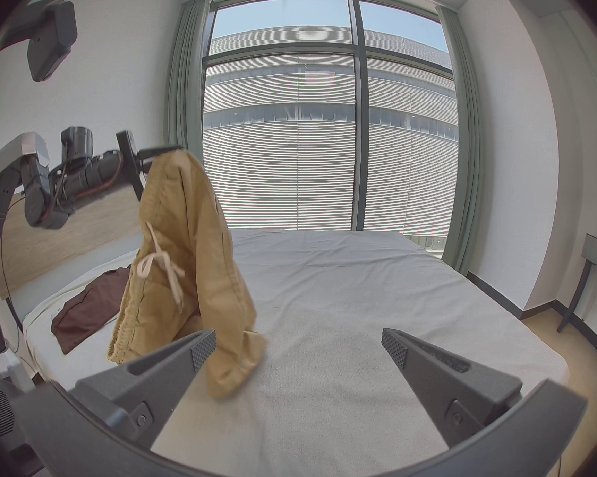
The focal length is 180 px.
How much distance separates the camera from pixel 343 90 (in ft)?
4.150

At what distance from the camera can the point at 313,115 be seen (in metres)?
1.336

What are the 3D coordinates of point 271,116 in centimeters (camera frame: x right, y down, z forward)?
(-22.8, -103.4, 133.7)

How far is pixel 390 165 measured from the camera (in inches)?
52.11

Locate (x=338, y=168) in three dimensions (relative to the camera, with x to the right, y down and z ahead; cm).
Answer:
(34.0, -59.6, 146.2)

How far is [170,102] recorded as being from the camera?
1103mm

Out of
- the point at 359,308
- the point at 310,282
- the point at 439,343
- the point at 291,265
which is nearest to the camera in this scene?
the point at 439,343

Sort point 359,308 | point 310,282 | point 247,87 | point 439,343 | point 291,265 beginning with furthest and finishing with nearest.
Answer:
point 247,87 → point 291,265 → point 310,282 → point 359,308 → point 439,343

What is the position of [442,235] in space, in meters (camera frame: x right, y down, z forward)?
(1.385, -0.033, 1.445)

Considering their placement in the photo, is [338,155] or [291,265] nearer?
[291,265]

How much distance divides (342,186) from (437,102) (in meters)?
1.244

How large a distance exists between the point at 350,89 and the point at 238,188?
1321 mm

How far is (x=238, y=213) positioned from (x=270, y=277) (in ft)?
3.348

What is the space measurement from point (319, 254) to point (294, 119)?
1165mm

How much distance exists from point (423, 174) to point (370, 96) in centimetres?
79.9

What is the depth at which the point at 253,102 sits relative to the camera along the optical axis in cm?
129.8

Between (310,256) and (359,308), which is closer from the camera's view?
(359,308)

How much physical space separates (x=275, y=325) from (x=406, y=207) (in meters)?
1.471

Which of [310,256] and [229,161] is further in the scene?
[229,161]

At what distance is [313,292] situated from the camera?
0.609 meters

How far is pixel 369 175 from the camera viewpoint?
4.446 ft

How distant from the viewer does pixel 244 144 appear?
1399 mm

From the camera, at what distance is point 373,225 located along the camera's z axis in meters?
1.464
